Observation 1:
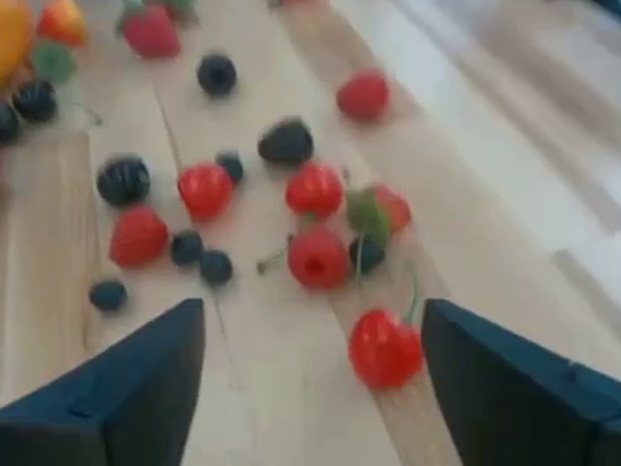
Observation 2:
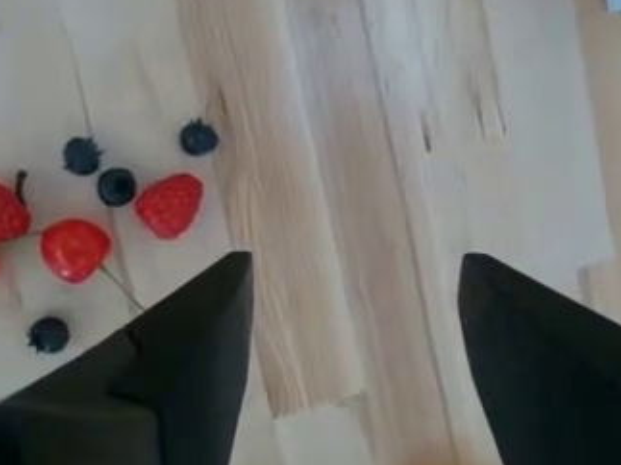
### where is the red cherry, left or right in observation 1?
left

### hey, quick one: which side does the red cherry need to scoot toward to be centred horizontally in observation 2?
right

